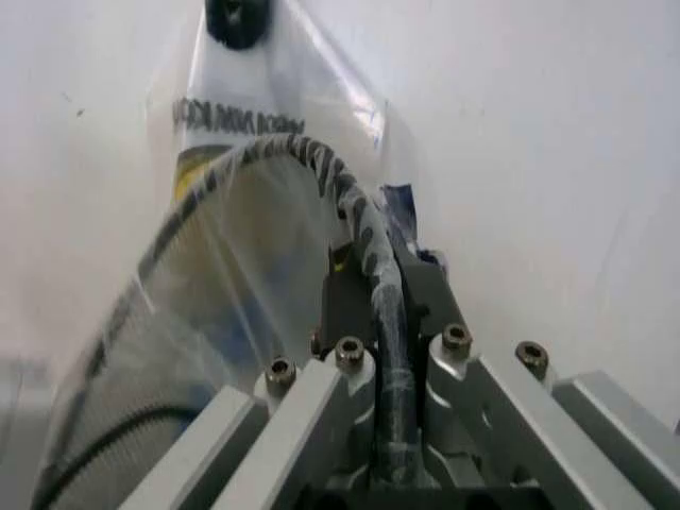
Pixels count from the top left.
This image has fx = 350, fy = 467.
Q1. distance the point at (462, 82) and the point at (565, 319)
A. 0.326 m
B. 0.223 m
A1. B.

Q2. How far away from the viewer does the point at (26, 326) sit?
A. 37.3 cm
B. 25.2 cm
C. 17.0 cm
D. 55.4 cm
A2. D.

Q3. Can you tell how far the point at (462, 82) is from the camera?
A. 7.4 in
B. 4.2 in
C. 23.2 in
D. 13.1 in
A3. D.

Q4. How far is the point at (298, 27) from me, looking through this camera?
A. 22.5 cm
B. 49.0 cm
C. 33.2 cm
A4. C.

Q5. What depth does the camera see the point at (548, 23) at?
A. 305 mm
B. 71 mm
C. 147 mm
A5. A.

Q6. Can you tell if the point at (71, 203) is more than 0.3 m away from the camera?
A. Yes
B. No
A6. A.

